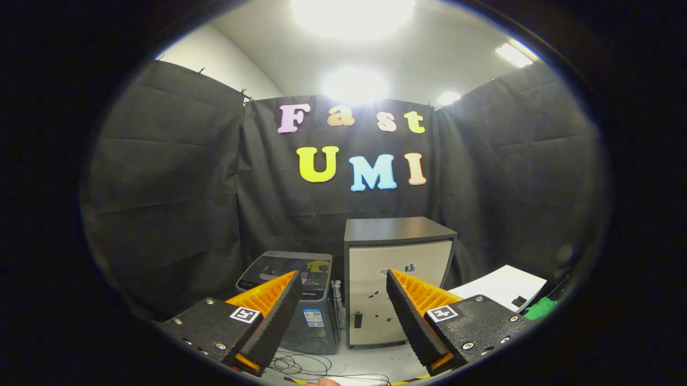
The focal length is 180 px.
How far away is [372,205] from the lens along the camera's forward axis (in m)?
1.312

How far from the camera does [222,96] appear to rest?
758mm

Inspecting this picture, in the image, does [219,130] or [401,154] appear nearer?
[219,130]

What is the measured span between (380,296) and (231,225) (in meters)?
1.027

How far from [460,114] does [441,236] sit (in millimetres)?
1416

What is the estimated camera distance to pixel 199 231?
2.273 feet

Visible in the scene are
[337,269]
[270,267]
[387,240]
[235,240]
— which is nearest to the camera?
[387,240]

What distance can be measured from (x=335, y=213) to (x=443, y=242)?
2.994 ft

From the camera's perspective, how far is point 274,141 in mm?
1183

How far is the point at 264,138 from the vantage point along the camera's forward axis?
1150mm

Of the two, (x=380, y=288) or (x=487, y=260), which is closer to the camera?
(x=380, y=288)

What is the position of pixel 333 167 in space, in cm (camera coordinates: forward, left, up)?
(131.0, 10.7, 28.4)

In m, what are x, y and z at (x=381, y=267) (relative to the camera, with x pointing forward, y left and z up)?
(0.452, -0.096, -0.217)

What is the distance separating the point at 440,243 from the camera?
0.450m

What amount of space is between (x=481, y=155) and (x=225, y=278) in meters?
2.019

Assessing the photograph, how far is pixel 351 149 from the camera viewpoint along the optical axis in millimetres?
1330

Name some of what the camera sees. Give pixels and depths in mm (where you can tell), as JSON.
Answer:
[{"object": "washing machine", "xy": [304, 302], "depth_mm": 487}, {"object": "white table", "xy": [499, 286]}, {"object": "small cabinet", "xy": [370, 279], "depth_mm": 455}]

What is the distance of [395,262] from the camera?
460mm
